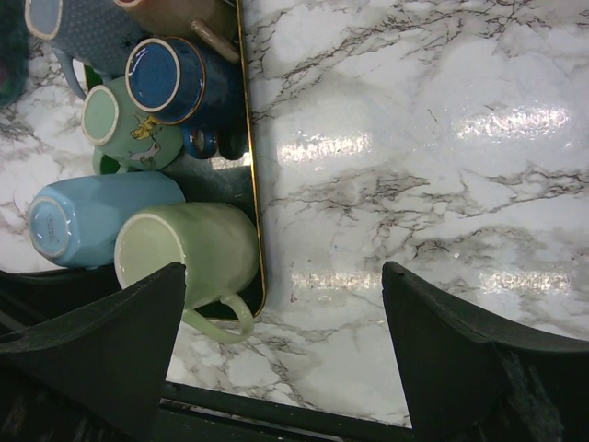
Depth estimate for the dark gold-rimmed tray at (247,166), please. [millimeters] 328 mm
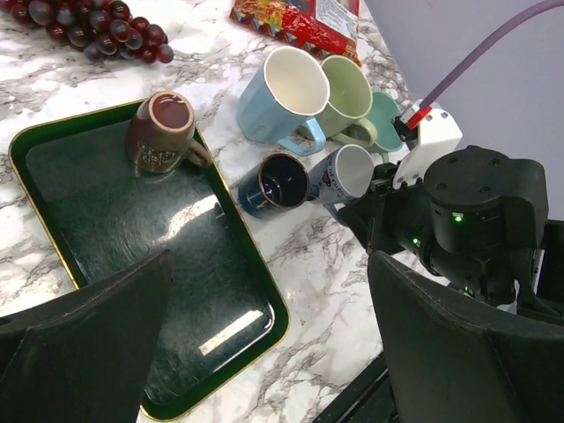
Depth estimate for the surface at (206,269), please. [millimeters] 398 mm
